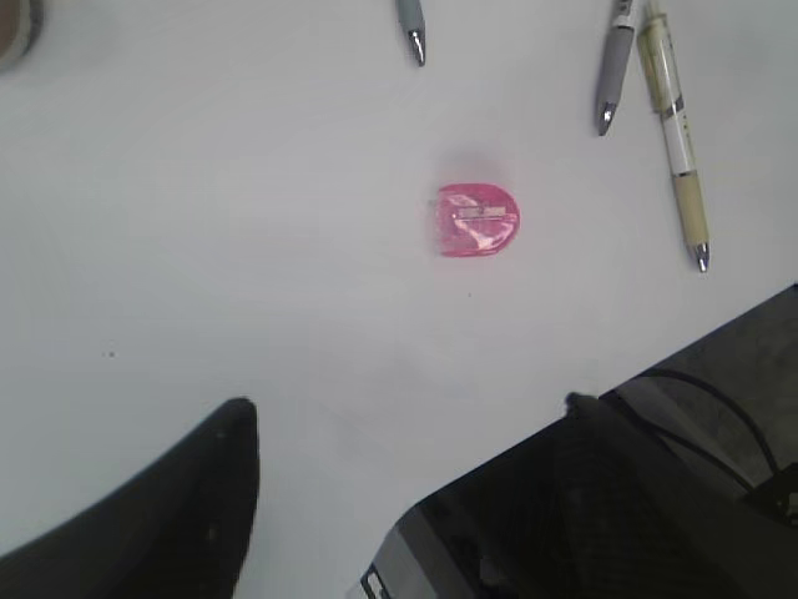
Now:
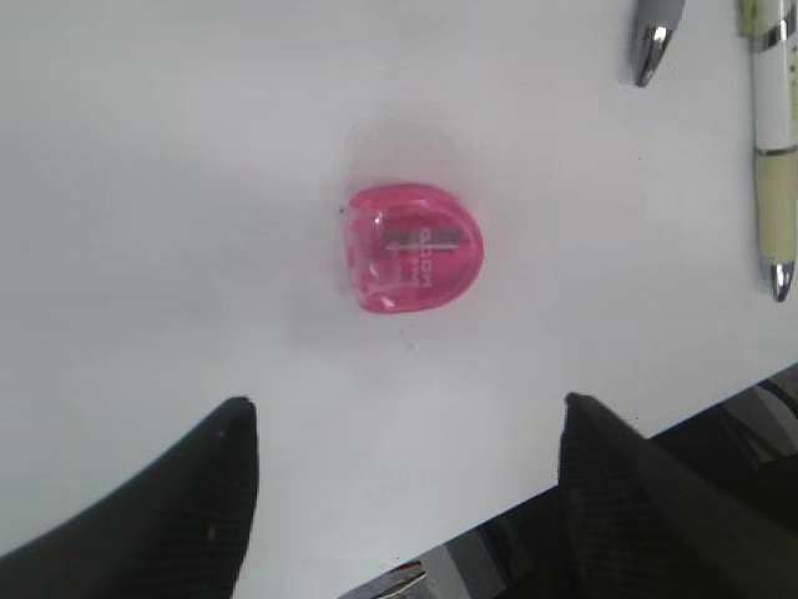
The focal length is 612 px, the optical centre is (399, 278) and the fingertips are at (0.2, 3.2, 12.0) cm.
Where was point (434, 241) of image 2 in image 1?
[489, 213]
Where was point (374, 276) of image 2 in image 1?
[452, 235]
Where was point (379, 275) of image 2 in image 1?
[455, 234]
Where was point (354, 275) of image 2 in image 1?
[439, 237]
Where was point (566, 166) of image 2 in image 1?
[562, 181]
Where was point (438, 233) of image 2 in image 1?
[491, 208]
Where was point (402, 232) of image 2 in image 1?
[469, 207]
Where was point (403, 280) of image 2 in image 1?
[471, 236]
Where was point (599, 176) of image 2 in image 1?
[582, 188]
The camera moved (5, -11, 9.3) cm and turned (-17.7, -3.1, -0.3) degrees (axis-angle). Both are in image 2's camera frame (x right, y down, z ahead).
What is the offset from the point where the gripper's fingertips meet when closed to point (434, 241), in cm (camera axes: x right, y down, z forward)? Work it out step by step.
In image 1: (489, 213)
Lens distortion: small
Without the rotation = (489, 213) rotated by (17.7, 3.1, 0.3) degrees = (534, 7)
Disparity in y = 7 - 241 = -234 px
Pixels from centre = 7 - 278 = -271 px
Depth = (focal length * move down - pixels from centre * move ahead) / disparity = (612 * (-11) - (-271) * 9.3) / (-234) = (-6732 - (-2520.3)) / (-234) = -4211.7 / (-234) = 18.0 cm
Right of the camera = (x - centre x) * depth / focal length = (434 - 399) * 18.0 / 612 = 1.0 cm
Down from the camera = (y - centre y) * depth / focal length = (241 - 278) * 18.0 / 612 = -1.1 cm
Offset = (right, down, depth) - fingertips = (1.0, -1.1, 18.0) - (0.2, 3.2, 12.0) = (0.8, -4.3, 6.0) cm
If I closed now, would that point be between the fingertips? no
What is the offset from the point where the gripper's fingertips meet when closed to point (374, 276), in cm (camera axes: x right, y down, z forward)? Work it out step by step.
In image 1: (452, 235)
Lens distortion: small
Without the rotation = (452, 235) rotated by (17.7, 3.1, 0.3) degrees = (492, 34)
Disparity in y = 34 - 276 = -242 px
Pixels from centre = 34 - 278 = -244 px
Depth = (focal length * move down - pixels from centre * move ahead) / disparity = (612 * (-11) - (-244) * 9.3) / (-242) = (-6732 - (-2269.2)) / (-242) = -4462.8 / (-242) = 18.4 cm
Right of the camera = (x - centre x) * depth / focal length = (374 - 399) * 18.4 / 612 = -0.8 cm
Down from the camera = (y - centre y) * depth / focal length = (276 - 278) * 18.4 / 612 = -0.1 cm
Offset = (right, down, depth) - fingertips = (-0.8, -0.1, 18.4) - (0.2, 3.2, 12.0) = (-1.0, -3.3, 6.4) cm
If I closed now, would that point be between the fingertips? no
